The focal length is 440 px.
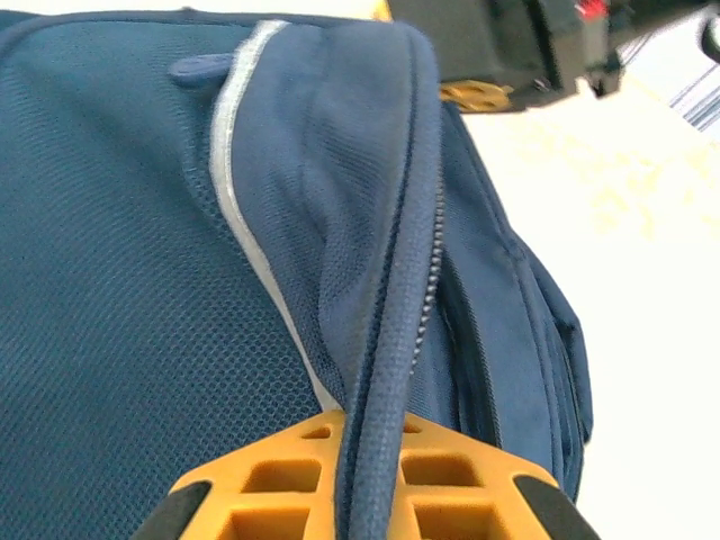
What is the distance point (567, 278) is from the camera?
32.8 cm

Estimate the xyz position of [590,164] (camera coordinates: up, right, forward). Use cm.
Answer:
(9.2, 21.0, 39.0)

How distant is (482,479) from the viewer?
0.206 feet

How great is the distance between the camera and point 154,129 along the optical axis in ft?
0.479

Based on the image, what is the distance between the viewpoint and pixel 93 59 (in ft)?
0.532

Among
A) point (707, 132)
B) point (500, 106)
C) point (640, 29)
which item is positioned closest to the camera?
point (640, 29)

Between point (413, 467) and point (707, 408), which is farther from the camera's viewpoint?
point (707, 408)

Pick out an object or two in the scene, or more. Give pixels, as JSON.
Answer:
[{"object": "student bag", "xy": [113, 281]}]

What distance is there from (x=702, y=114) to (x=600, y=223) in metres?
0.274

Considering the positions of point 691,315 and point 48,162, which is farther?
point 691,315

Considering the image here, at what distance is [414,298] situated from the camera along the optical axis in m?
0.065

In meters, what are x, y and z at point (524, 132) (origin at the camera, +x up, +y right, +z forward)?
(0.121, 0.152, 0.391)

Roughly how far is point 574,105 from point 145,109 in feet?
1.347

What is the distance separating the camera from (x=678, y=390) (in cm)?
30.4

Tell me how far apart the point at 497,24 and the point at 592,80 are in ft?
0.154

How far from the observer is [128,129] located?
0.492 ft

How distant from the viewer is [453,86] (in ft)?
0.503

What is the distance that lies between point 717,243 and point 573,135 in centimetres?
15.5
